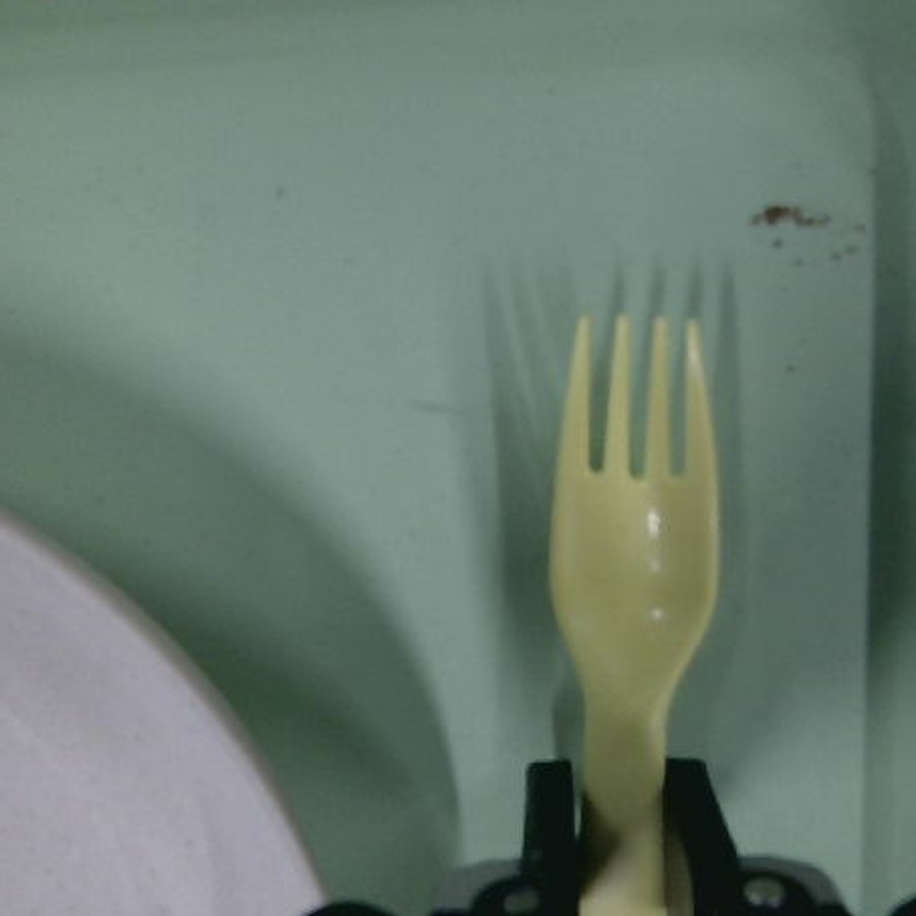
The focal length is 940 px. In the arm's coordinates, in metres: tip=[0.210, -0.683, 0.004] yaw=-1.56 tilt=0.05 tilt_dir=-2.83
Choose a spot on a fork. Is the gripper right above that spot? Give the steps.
Fork: pixel (634, 533)
Going straight down, the gripper lands at: (615, 822)
Offset right in the image ≈ 0.003 m
Offset up in the image ≈ 0.052 m
Image right, in the arm's axes = (cos(yaw), sin(yaw)) = (cos(-1.56), sin(-1.56)) = (0.011, -1.000)
Image up, in the arm's axes = (-sin(yaw), cos(yaw)) = (1.000, 0.011)
Move = offset right × image right + offset up × image up = 0.003 × (0.011, -1.000) + 0.052 × (1.000, 0.011) = (0.052, -0.002) m
New position = tip + move = (0.210, -0.683) + (0.052, -0.002) = (0.262, -0.685) m
Distance to move = √(0.052² + (-0.002)²) = 0.052 m
Lined up (within 0.02 m)? 0.052 ≥ 0.02, so no
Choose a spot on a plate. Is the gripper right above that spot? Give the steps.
Plate: pixel (91, 818)
Going straight down, the gripper lands at: (615, 822)
Offset right in the image ≈ -0.090 m
Offset up in the image ≈ 0.002 m
Image right, in the arm's axes = (cos(yaw), sin(yaw)) = (cos(-1.56), sin(-1.56)) = (0.011, -1.000)
Image up, in the arm's axes = (-sin(yaw), cos(yaw)) = (1.000, 0.011)
Move = offset right × image right + offset up × image up = -0.090 × (0.011, -1.000) + 0.002 × (1.000, 0.011) = (0.001, 0.090) m
New position = tip + move = (0.210, -0.683) + (0.001, 0.090) = (0.211, -0.593) m
Distance to move = √(0.001² + 0.090²) = 0.090 m
Lined up (within 0.02 m)? 0.090 ≥ 0.02, so no
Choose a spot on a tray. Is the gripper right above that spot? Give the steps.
Tray: pixel (249, 267)
Going straight down, the gripper lands at: (615, 822)
Offset right in the image ≈ -0.056 m
Offset up in the image ≈ 0.094 m
Image right, in the arm's axes = (cos(yaw), sin(yaw)) = (cos(-1.56), sin(-1.56)) = (0.011, -1.000)
Image up, in the arm's axes = (-sin(yaw), cos(yaw)) = (1.000, 0.011)
Move = offset right × image right + offset up × image up = -0.056 × (0.011, -1.000) + 0.094 × (1.000, 0.011) = (0.093, 0.057) m
New position = tip + move = (0.210, -0.683) + (0.093, 0.057) = (0.303, -0.626) m
Distance to move = √(0.093² + 0.057²) = 0.109 m
Lined up (within 0.02 m)? 0.109 ≥ 0.02, so no
